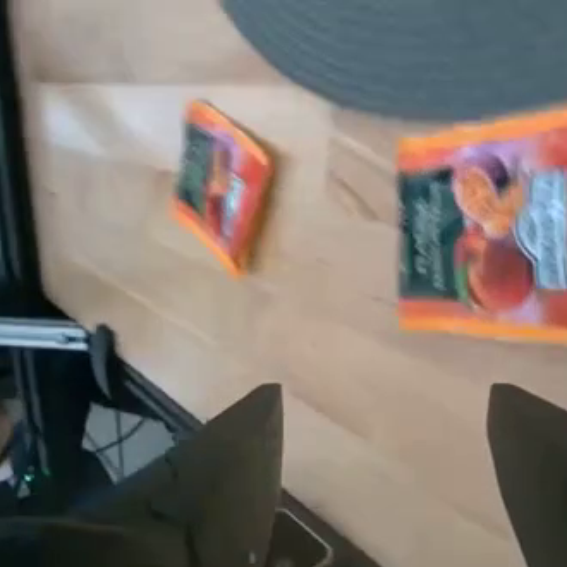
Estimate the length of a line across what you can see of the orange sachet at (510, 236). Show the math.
Physical span ≈ 6.4 cm
Endpoints: (510, 117), (510, 337)
Span in pixels = 337 − 117 = 220 px
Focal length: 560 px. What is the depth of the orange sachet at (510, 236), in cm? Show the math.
Depth = focal length × physical span ÷ span in pixels = 560 × 6.4 ÷ 220 = 16.3 cm
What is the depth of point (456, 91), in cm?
16.9
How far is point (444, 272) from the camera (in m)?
0.18
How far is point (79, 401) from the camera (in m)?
0.60
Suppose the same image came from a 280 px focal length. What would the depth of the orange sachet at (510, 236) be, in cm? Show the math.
Depth = focal length × physical span ÷ span in pixels = 280 × 6.4 ÷ 220 = 8.1 cm
